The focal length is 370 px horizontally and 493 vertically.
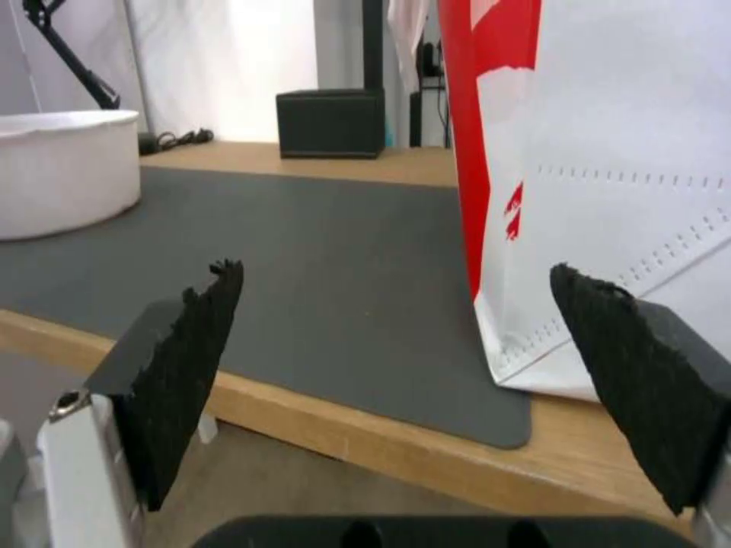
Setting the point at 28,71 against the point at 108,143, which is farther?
the point at 28,71

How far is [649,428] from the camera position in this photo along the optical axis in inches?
3.42

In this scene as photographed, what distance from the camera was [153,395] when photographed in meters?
0.08

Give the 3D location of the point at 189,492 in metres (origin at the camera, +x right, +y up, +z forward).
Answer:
(-0.548, -0.504, 1.172)

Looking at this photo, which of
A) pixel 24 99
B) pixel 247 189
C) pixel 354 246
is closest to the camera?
pixel 354 246

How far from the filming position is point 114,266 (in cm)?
42.1

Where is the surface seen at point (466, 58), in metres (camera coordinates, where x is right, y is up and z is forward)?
(0.058, 0.094, 0.214)

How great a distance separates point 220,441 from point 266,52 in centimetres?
97.7

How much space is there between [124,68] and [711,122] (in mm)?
1229

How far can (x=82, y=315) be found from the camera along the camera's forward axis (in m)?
0.35

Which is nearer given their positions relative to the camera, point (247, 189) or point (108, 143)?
point (108, 143)

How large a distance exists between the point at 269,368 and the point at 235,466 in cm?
110.1

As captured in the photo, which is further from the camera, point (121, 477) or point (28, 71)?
point (28, 71)

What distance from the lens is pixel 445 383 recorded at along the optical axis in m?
0.26

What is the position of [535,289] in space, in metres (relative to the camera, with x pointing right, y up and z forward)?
(0.098, -0.005, 0.216)

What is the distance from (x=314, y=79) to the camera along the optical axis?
0.87m

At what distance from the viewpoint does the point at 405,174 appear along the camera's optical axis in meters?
0.66

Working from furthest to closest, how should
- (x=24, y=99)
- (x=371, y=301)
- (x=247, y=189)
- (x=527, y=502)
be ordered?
1. (x=24, y=99)
2. (x=247, y=189)
3. (x=371, y=301)
4. (x=527, y=502)

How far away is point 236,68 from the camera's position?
0.93m

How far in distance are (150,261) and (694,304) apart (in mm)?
475

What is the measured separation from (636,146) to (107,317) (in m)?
0.41

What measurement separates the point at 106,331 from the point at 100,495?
323 mm

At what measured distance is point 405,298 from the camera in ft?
1.13
